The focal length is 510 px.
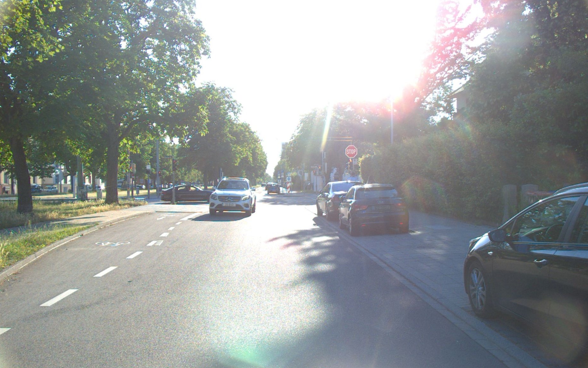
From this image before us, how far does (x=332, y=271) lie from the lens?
8876mm

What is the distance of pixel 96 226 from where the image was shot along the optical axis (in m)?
16.3

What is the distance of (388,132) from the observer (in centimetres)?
3249

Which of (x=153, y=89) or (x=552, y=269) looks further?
(x=153, y=89)

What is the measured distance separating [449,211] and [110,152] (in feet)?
59.4

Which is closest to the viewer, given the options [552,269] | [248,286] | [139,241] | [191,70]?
[552,269]

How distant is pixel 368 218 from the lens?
1417 centimetres

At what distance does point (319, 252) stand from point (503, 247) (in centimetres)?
611

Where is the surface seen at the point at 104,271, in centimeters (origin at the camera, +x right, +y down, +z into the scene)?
(-329, 145, 898)

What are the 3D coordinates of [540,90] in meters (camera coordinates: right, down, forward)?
(7.11, -2.56, 14.71)

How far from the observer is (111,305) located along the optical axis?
6.52 metres

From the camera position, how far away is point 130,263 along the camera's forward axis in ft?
31.9

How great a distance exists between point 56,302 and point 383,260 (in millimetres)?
5920

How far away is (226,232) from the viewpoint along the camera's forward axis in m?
16.1

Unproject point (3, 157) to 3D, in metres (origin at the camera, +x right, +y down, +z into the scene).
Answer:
(-15.29, -1.30, 27.33)

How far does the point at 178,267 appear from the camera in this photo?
9.36 metres

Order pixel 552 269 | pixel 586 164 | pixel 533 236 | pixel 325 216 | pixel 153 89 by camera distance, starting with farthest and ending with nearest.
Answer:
pixel 153 89
pixel 325 216
pixel 586 164
pixel 533 236
pixel 552 269

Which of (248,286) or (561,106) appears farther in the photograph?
(561,106)

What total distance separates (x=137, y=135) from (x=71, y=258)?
19.1 metres

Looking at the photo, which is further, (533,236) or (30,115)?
(30,115)

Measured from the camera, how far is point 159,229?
16.8 meters

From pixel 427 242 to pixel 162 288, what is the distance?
6.90m

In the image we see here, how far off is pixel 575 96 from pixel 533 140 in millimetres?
1529
